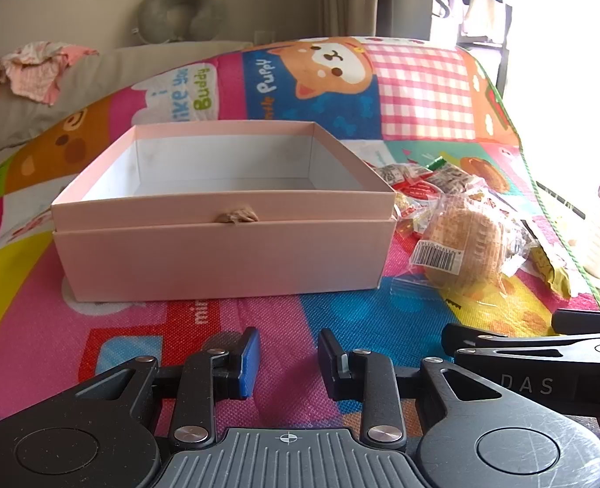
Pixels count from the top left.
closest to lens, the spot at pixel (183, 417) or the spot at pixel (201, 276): spot at pixel (183, 417)
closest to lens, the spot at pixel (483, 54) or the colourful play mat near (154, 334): colourful play mat near (154, 334)
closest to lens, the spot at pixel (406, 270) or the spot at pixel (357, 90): spot at pixel (406, 270)
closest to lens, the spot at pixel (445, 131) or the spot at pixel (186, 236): spot at pixel (186, 236)
